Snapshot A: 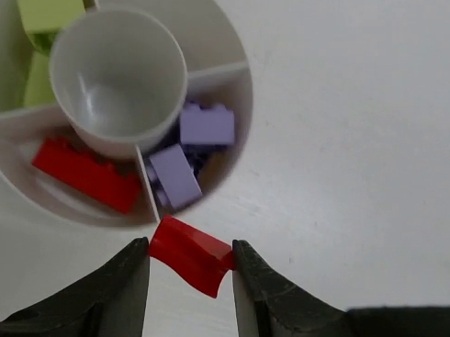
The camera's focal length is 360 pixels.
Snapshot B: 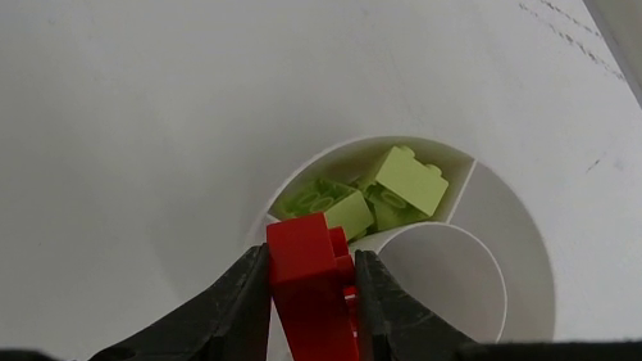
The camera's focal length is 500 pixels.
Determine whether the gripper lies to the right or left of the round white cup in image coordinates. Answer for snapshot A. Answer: right
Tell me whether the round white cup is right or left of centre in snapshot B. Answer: right
